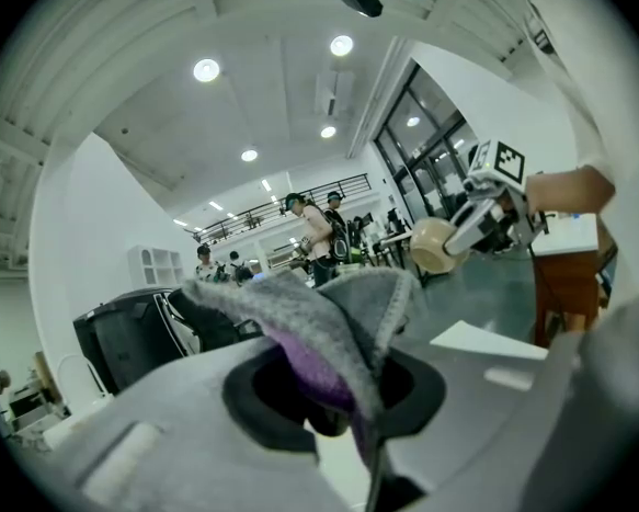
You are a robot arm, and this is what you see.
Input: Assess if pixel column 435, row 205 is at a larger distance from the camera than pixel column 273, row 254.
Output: No.
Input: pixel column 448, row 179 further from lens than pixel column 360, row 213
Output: No.
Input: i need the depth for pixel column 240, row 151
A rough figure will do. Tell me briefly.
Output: The z-distance from the camera to pixel column 240, row 151 is 5.3 metres.
